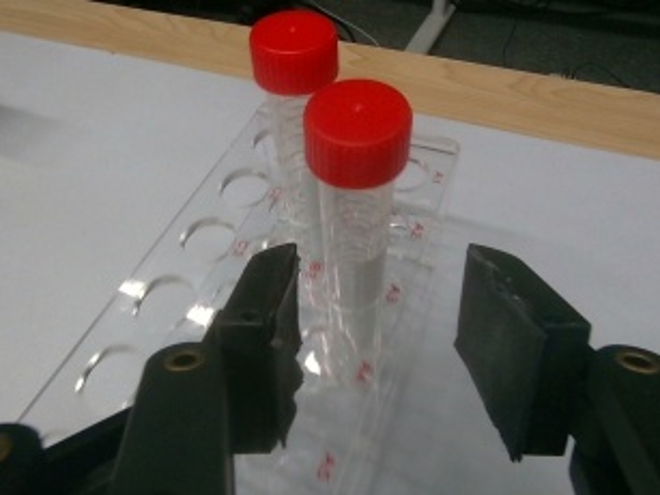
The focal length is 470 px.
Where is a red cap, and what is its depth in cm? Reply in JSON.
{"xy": [360, 110], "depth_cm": 8.6}
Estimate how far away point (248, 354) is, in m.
0.07
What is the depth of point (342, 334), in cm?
12.4
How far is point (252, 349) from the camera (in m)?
0.07
